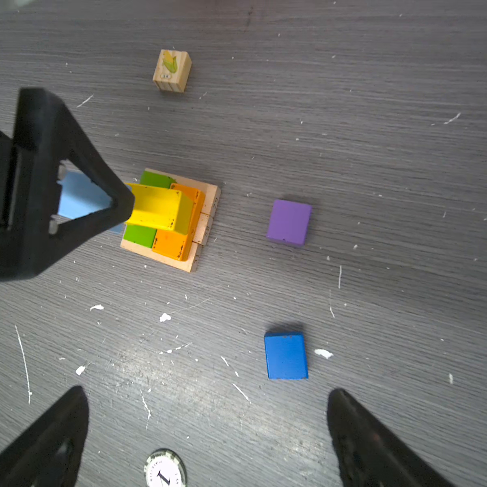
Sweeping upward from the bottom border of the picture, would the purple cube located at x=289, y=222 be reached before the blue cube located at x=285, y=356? no
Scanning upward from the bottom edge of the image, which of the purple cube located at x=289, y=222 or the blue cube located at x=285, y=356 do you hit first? the blue cube
